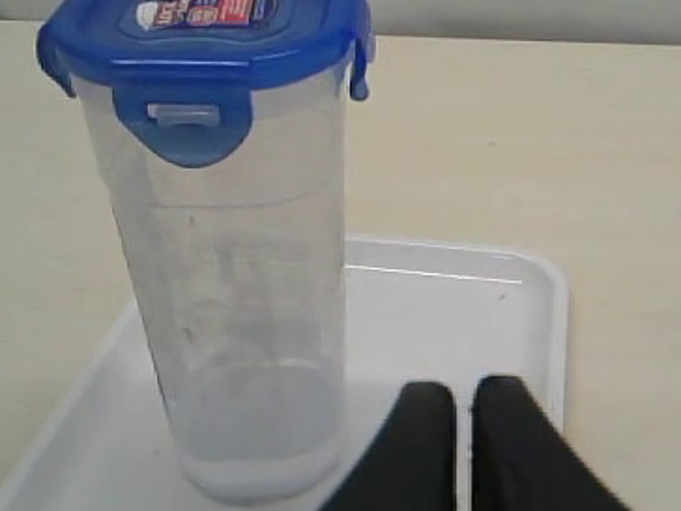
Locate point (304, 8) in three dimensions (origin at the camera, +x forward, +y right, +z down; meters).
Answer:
(0.265, -0.010, -0.071)

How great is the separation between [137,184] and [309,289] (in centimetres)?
6.3

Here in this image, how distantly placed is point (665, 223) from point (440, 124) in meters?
0.16

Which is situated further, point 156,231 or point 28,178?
point 28,178

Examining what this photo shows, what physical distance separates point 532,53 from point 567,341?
12.65 inches

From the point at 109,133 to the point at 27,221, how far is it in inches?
10.56

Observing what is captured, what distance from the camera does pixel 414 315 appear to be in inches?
16.61

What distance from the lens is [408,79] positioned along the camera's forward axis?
0.63m

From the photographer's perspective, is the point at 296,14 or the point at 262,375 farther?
the point at 262,375

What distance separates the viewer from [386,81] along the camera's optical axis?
0.63 metres

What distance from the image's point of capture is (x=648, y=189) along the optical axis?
1.653ft

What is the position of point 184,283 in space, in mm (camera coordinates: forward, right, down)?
(282, -46, 8)

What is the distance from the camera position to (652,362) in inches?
15.40

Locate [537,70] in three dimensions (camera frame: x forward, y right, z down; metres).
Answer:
(0.638, 0.139, -0.131)

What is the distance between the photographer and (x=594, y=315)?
0.42 m

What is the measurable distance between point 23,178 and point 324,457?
0.913 ft

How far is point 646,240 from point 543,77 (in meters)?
0.20

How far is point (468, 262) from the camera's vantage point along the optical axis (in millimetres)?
441

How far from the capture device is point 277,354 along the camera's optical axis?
30.4 cm

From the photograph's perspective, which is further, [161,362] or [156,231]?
[161,362]

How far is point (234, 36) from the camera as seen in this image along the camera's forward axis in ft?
0.82

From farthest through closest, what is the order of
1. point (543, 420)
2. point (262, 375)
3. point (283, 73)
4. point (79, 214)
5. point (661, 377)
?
point (79, 214), point (661, 377), point (262, 375), point (283, 73), point (543, 420)

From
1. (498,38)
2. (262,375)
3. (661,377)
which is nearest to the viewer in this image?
(262,375)
